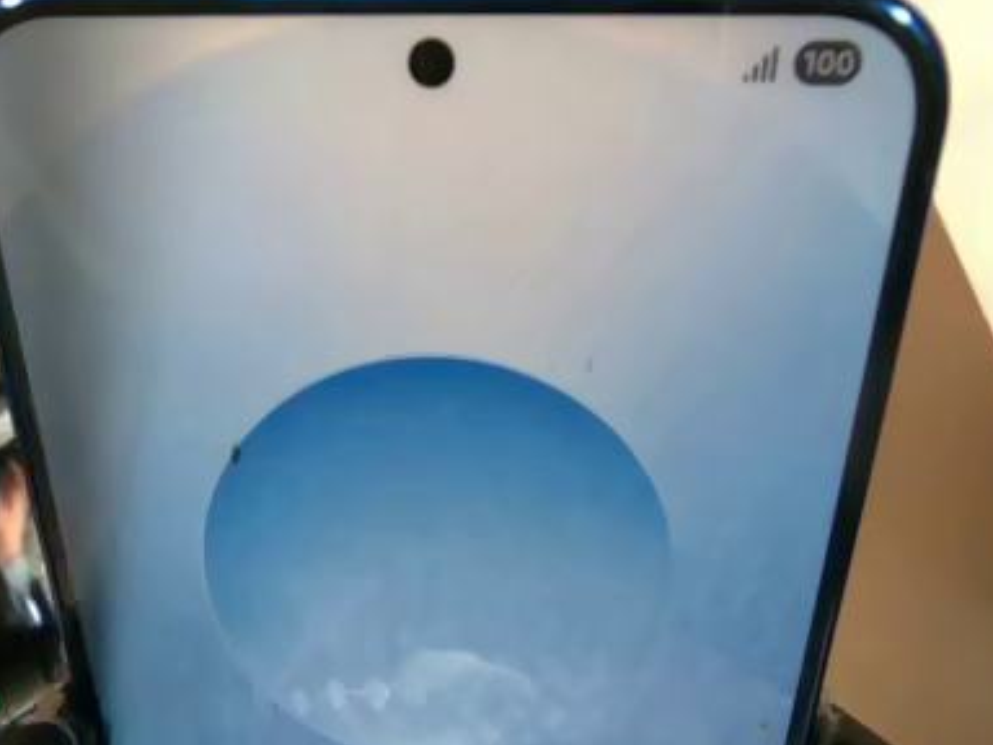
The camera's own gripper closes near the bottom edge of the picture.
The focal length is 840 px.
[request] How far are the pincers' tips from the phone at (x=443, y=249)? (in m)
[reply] around 0.056 m
